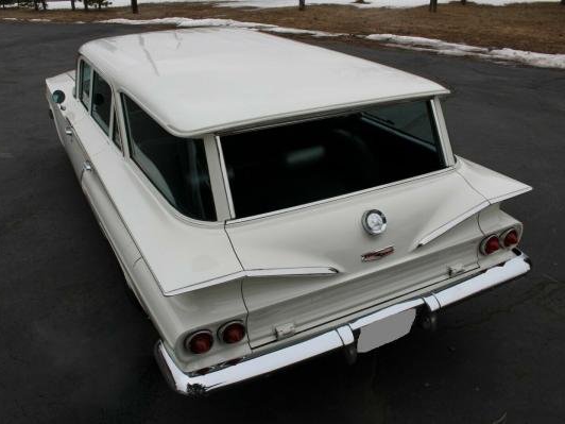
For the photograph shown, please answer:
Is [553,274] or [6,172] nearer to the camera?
[553,274]

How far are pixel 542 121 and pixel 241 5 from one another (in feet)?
62.1

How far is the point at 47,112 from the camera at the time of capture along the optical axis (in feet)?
27.0

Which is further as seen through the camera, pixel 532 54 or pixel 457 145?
pixel 532 54

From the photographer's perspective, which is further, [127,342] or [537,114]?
[537,114]

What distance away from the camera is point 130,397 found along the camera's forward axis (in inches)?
113

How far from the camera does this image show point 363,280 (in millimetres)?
2537

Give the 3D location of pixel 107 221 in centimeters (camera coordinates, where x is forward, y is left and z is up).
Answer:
(312, 112, -6)

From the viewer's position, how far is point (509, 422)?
2666 millimetres

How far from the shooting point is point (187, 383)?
224cm

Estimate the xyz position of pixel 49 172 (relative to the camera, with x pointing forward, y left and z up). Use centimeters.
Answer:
(592, 282, 47)

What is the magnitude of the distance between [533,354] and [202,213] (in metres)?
2.33

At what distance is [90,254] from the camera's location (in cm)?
429

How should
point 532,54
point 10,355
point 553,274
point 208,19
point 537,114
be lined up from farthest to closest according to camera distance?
point 208,19 > point 532,54 > point 537,114 > point 553,274 > point 10,355

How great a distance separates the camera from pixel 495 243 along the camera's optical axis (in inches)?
113

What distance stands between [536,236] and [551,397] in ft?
6.27

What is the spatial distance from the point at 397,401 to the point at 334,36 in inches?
494

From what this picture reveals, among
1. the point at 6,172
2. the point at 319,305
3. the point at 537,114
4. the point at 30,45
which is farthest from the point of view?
the point at 30,45

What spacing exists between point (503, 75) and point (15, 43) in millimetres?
13583

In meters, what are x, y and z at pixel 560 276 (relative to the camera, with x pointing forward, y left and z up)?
(3.83, -2.21, -0.52)

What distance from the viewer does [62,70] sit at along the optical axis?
1086 cm

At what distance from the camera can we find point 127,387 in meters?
2.96

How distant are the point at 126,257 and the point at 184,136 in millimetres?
813
